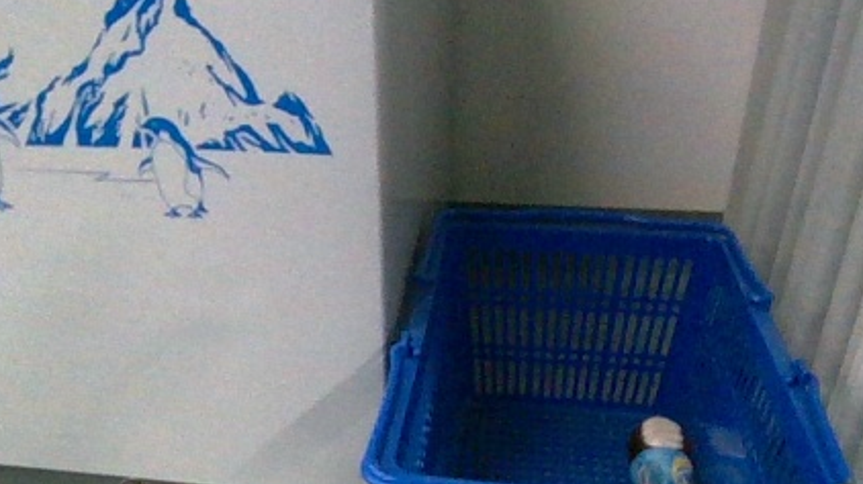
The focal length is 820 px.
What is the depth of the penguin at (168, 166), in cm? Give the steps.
Actual size ≈ 6.4 cm
Edges: (141, 141), (204, 199)
Size in the image = √((204 − 141)² + (199 − 141)²) = 86 px
Depth = focal length × actual size / size in the image = 820 × 6.4 / 86 = 61.0 cm
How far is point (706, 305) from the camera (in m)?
0.839
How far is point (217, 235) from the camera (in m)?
0.663
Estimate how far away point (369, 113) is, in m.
0.599
